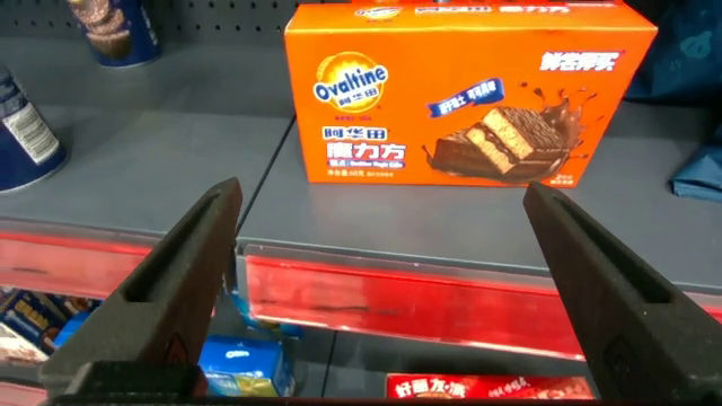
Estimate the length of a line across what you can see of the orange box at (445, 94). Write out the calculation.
True size: about 19.8 cm
Endpoints: (293, 94), (622, 94)
Size in pixels = 622 - 293 = 329 px
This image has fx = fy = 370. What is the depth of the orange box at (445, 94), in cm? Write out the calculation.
Depth = focal length * true size / size in pixels = 370 * 19.8 / 329 = 22.3 cm
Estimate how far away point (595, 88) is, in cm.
21.6
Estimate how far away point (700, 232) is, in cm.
23.7
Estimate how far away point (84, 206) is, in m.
0.264
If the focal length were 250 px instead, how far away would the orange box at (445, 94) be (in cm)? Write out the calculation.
Depth = focal length * true size / size in pixels = 250 * 19.8 / 329 = 15.0 cm
